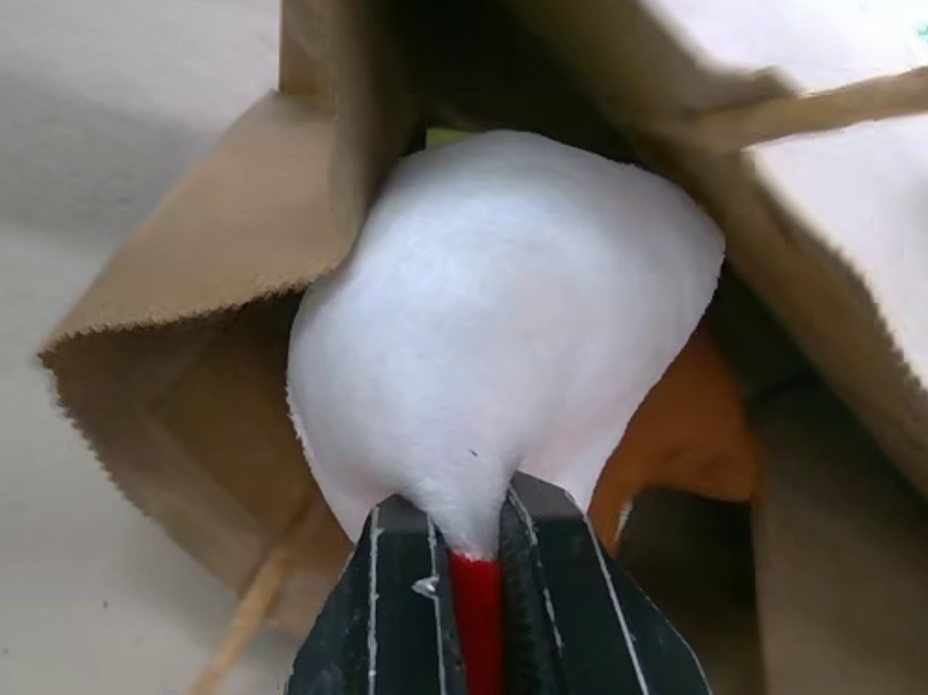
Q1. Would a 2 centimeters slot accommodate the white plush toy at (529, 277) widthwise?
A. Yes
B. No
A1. B

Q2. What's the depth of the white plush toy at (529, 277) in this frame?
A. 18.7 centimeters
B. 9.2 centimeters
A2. B

